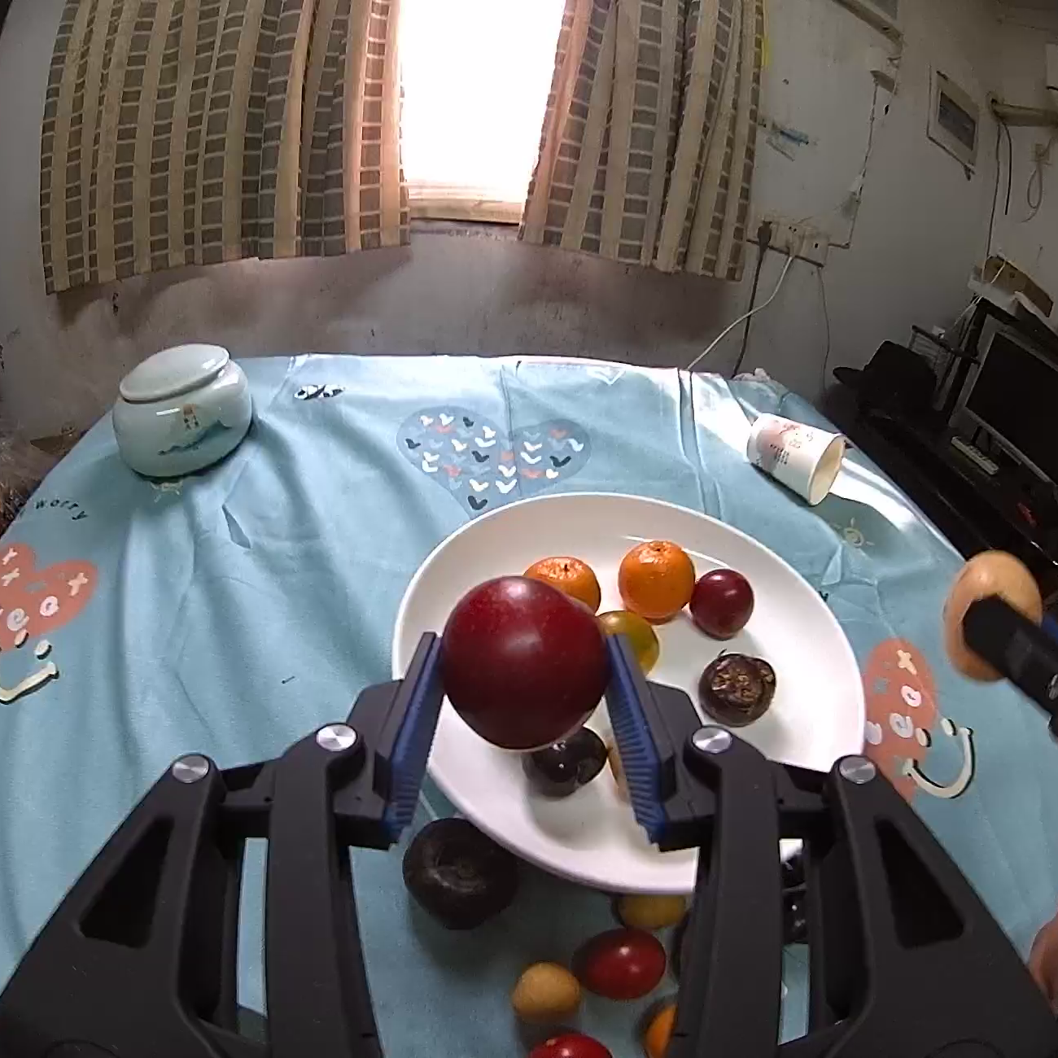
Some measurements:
Between the lidded pale ceramic jar and the dark red plum @ (523,662), which one is actually bigger? the lidded pale ceramic jar
Which side of the white plate @ (832,651) is the large dark fruit @ (457,872) on in the image, left or right? left
The wrinkled dark fruit @ (737,691) doesn't move. Which way, right or left, does the dark red plum @ (523,662) need to travel in the image to reach it? right
Where the paper cup is the reference, is the lidded pale ceramic jar right or left of it in the photo? left
When the small red plum @ (722,602) is moved to the dark red plum @ (523,662), does it go right or left in the photo? left
